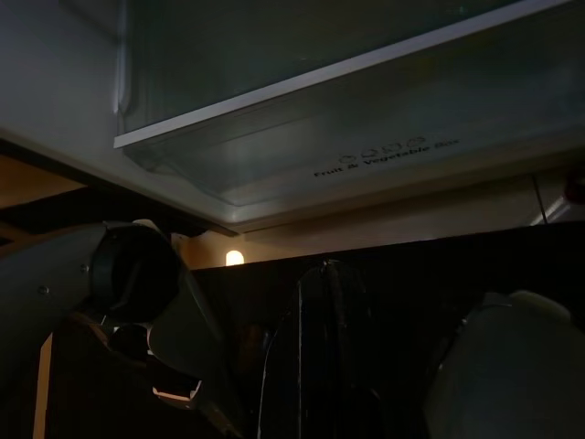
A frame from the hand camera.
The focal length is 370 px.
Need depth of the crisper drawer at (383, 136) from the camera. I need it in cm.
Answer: roughly 38.4 cm
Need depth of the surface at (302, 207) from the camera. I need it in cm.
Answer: roughly 52.9 cm
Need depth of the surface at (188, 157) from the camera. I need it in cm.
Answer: roughly 37.2 cm
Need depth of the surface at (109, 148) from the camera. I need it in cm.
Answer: roughly 32.8 cm
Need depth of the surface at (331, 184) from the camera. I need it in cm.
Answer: roughly 48.9 cm
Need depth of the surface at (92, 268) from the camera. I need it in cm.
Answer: roughly 28.7 cm
